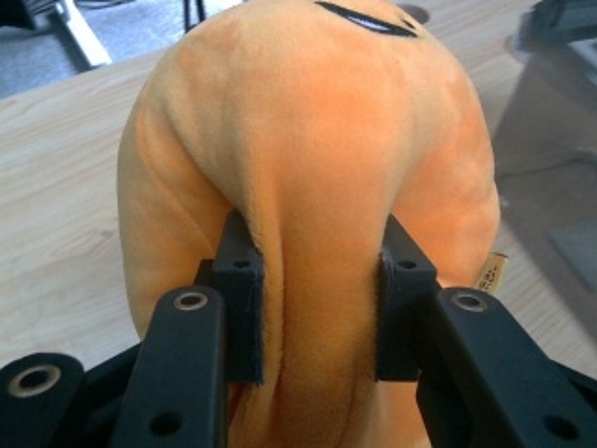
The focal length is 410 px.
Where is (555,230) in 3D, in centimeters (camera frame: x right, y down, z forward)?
(19.1, 0.5, 31.5)

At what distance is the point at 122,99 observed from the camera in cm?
37.4

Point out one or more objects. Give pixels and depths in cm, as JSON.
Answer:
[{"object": "plush", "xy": [310, 168], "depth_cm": 8.1}]

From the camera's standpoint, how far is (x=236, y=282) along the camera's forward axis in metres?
0.077

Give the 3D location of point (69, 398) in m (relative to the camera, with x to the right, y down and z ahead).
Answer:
(-0.031, 0.024, 0.053)

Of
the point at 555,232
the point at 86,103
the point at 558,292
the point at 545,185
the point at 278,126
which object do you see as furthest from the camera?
the point at 86,103

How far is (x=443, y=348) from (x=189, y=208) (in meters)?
0.062

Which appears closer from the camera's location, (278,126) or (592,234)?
(278,126)

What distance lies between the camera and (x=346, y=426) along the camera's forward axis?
0.086m

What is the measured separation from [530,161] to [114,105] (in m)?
0.374

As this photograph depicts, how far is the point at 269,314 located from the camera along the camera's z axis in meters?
0.083

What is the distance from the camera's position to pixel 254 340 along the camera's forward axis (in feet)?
0.264

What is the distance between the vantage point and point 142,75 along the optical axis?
1.301ft

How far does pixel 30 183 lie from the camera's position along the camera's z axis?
0.309 meters

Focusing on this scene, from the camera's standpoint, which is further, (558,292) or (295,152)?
(558,292)

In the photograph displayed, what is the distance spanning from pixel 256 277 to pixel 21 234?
0.930ft

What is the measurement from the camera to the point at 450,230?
0.115 m
